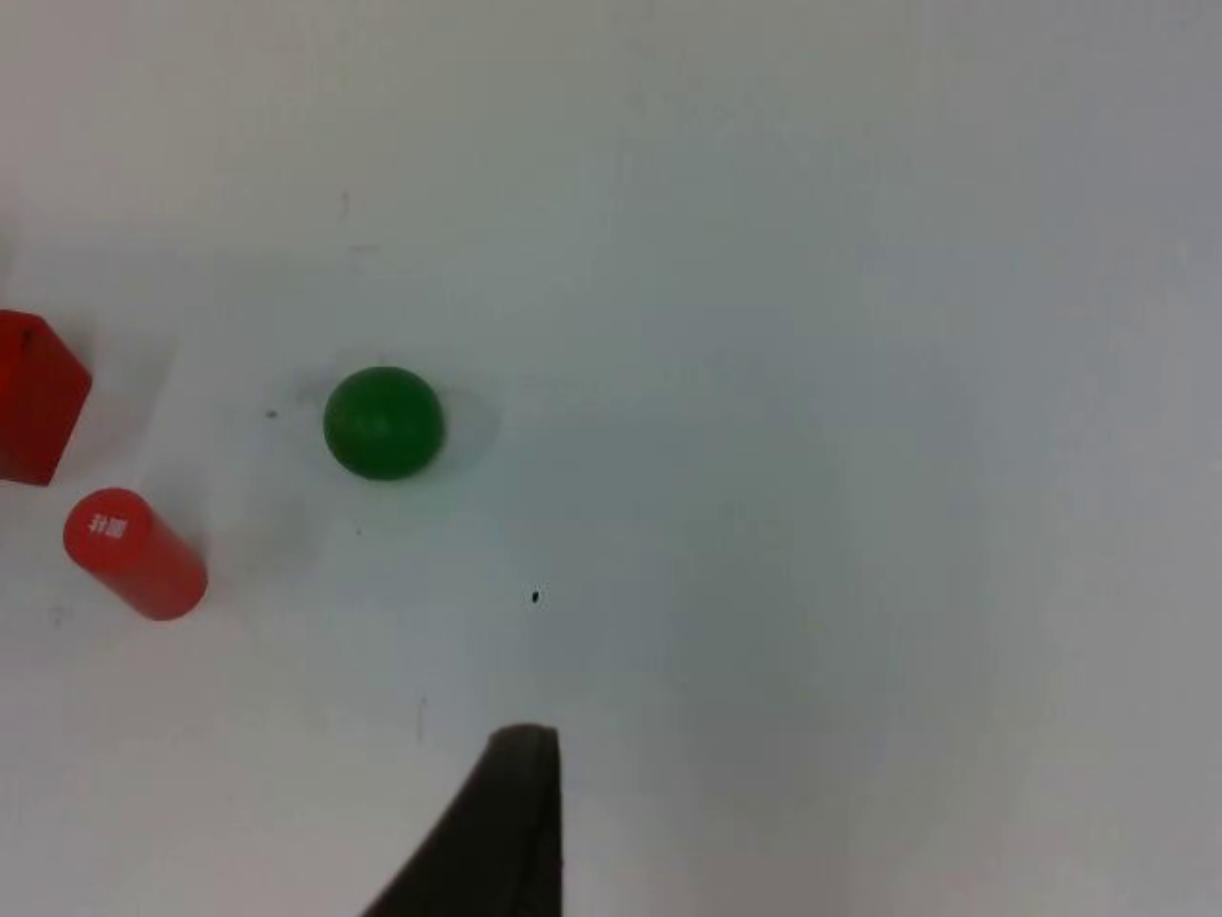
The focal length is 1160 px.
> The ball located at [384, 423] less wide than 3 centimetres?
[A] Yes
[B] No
[B] No
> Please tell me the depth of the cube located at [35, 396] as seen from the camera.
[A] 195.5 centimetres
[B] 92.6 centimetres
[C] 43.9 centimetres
[C] 43.9 centimetres
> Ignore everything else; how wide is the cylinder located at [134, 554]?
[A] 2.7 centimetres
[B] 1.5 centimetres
[A] 2.7 centimetres
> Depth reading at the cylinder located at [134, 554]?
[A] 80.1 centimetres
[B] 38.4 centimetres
[B] 38.4 centimetres
